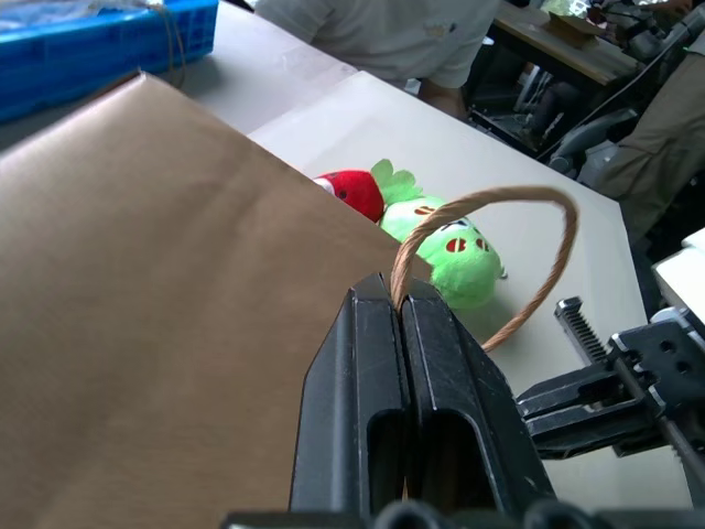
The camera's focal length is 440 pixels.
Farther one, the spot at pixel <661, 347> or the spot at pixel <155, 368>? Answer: spot at pixel <661, 347>
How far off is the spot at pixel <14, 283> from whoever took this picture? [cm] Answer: 12.4
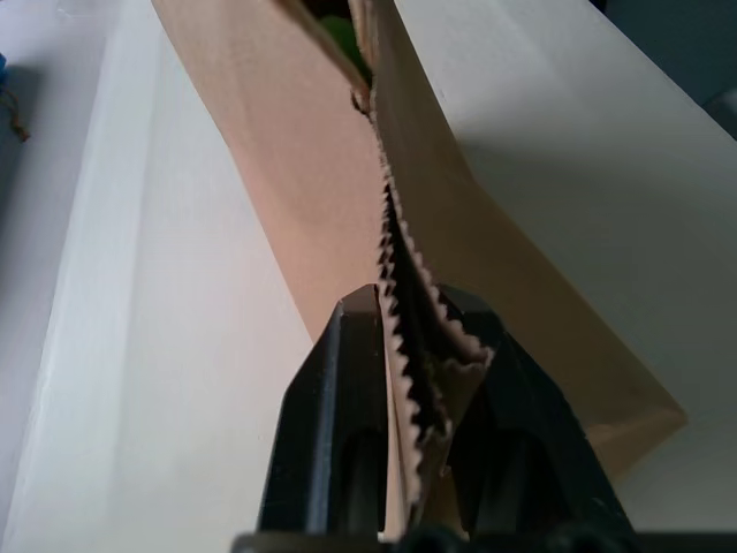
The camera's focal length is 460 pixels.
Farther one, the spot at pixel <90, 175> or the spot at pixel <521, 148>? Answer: spot at pixel <90, 175>
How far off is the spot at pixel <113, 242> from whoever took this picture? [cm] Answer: 27.0
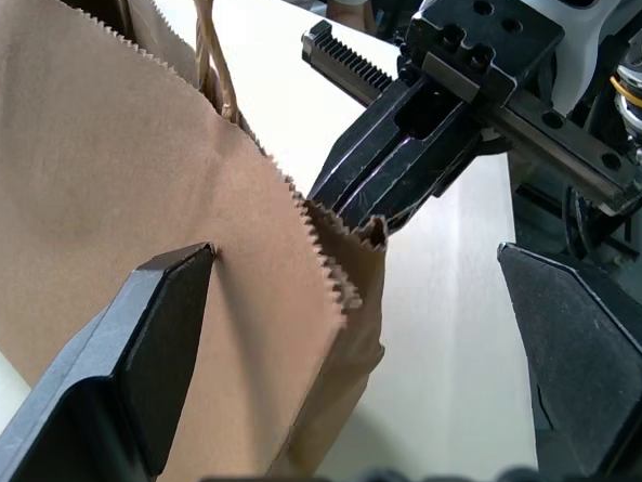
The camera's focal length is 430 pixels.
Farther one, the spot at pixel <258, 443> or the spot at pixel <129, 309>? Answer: spot at pixel <258, 443>
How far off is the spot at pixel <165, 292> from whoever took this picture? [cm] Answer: 7.3
